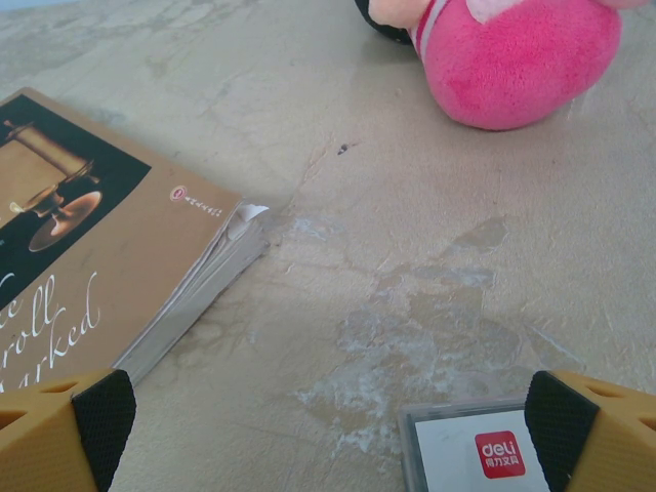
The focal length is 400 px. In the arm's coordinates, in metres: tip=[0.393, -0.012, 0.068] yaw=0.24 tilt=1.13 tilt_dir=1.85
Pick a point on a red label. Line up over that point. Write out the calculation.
Red label: pixel (499, 455)
Going straight down, the gripper lands at: (349, 447)
Error right in the image ≈ 0.047 m
Error up in the image ≈ -0.004 m
Image right, in the arm's axes = (cos(yaw), sin(yaw)) = (cos(0.24), sin(0.24)) = (0.971, 0.238)
Image up, in the arm's axes = (-sin(yaw), cos(yaw)) = (-0.238, 0.971)
Move = error right · image right + error up · image up = 0.047 · (0.971, 0.238) + (-0.004) · (-0.238, 0.971) = (0.047, 0.007) m
Target = tip + move = (0.393, -0.012) + (0.047, 0.007) = (0.440, -0.005) m
Distance to move = √(0.047² + 0.007²) = 0.048 m
Lined up before the move (within 0.02 m)? 0.048 ≥ 0.02, so no
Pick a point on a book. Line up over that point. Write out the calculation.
Book: pixel (121, 243)
Going straight down, the gripper lands at: (349, 447)
Error right in the image ≈ -0.095 m
Error up in the image ≈ 0.078 m
Image right, in the arm's axes = (cos(yaw), sin(yaw)) = (cos(0.24), sin(0.24)) = (0.971, 0.238)
Image up, in the arm's axes = (-sin(yaw), cos(yaw)) = (-0.238, 0.971)
Move = error right · image right + error up · image up = -0.095 · (0.971, 0.238) + 0.078 · (-0.238, 0.971) = (-0.111, 0.053) m
Target = tip + move = (0.393, -0.012) + (-0.111, 0.053) = (0.282, 0.041) m
Distance to move = √((-0.111)² + 0.053²) = 0.123 m
Lined up before the move (within 0.02 m)? 0.123 ≥ 0.02, so no
